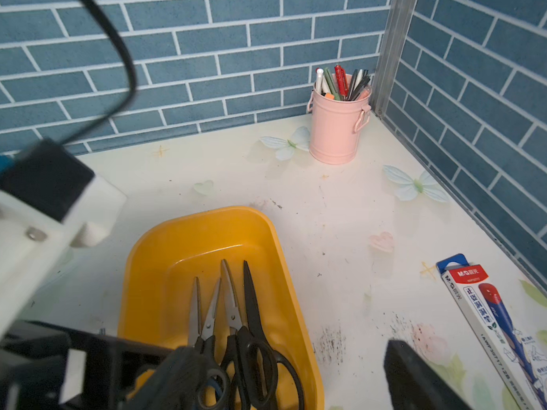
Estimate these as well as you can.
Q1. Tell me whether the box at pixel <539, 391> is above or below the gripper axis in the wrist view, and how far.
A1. Down 18.4 cm.

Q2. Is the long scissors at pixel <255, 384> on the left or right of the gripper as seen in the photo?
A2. Left.

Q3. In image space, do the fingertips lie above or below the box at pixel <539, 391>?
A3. Above.

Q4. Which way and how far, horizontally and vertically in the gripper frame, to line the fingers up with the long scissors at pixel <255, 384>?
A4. Left 2.8 cm, down 17.5 cm.

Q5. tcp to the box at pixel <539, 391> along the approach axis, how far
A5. 9.4 cm.

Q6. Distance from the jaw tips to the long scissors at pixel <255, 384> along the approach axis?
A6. 9.3 cm.

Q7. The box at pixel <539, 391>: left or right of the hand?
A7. Right.

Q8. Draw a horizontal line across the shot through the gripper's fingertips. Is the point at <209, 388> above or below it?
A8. Below.

